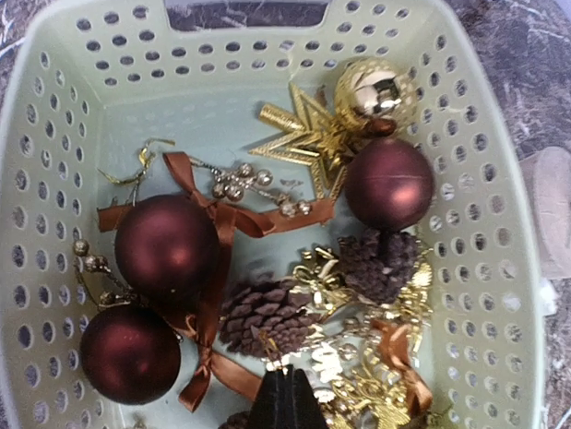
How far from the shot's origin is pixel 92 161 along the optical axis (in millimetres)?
158

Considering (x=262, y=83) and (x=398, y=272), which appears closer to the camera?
(x=398, y=272)

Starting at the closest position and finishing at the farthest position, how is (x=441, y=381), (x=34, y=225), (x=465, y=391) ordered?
(x=34, y=225), (x=465, y=391), (x=441, y=381)

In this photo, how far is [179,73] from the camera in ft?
0.535

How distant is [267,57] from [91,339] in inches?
6.63

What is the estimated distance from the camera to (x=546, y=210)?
15.2 centimetres

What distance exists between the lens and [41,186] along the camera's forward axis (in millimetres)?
106

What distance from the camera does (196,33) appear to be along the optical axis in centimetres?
13.8

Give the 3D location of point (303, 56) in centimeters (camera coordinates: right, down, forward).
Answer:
(1.0, -9.1, 16.7)

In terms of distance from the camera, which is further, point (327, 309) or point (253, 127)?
point (253, 127)

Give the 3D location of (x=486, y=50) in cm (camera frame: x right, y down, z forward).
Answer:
(20.4, -16.5, 24.5)

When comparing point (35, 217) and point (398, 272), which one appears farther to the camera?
point (398, 272)

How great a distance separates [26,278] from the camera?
90 mm

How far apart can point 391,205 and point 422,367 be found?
4.13 inches

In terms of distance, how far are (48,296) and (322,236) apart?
0.140m

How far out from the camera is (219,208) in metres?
0.159

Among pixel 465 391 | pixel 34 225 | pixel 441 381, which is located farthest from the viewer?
pixel 441 381

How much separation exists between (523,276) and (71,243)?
205mm

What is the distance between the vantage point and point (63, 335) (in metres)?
0.107

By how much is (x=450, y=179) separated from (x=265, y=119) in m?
0.110

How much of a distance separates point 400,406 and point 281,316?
0.088 m

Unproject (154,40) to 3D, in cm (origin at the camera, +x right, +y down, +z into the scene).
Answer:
(-6.6, -8.9, 13.5)

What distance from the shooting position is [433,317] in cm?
16.8
